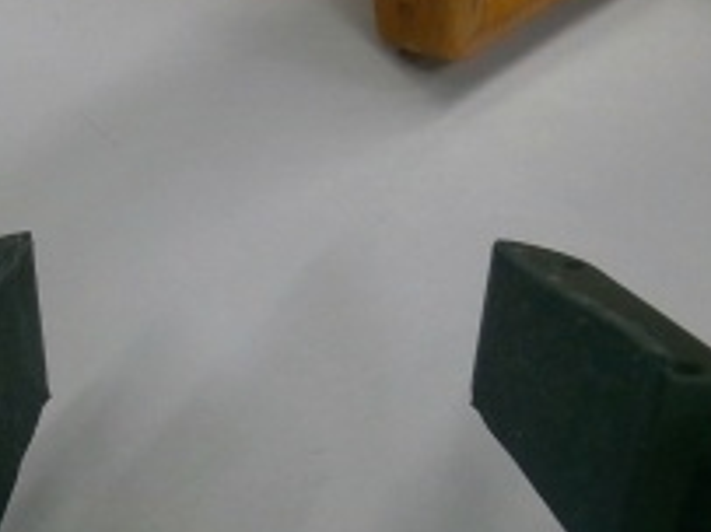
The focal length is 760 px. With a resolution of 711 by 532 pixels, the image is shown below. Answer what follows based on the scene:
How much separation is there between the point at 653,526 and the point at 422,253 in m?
0.077

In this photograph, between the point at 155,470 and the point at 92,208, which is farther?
the point at 92,208

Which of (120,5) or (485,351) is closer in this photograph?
(485,351)

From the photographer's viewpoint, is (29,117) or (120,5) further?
(120,5)

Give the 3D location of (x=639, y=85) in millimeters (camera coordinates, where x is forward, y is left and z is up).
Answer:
(191, -63, 41)

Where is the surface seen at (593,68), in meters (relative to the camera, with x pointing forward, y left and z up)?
(0.191, -0.053, 0.045)

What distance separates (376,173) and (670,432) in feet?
0.302

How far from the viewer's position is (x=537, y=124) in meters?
0.178

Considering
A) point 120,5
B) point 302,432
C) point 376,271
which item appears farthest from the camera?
point 120,5

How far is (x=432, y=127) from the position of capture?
171mm

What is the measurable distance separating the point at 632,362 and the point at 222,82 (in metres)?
0.111

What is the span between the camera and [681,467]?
82 millimetres

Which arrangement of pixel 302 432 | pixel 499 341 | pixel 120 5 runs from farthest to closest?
pixel 120 5 > pixel 302 432 > pixel 499 341

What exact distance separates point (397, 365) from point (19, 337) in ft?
0.230

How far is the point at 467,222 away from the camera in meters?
0.160

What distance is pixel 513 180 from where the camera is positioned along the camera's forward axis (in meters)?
0.168

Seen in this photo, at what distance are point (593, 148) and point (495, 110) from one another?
0.022 metres

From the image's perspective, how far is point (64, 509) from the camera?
111mm

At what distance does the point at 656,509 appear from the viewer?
8.3cm

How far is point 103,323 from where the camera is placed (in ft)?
0.424

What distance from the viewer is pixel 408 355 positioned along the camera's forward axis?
0.140 meters

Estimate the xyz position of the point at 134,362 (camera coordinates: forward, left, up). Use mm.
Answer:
(127, 38, -17)
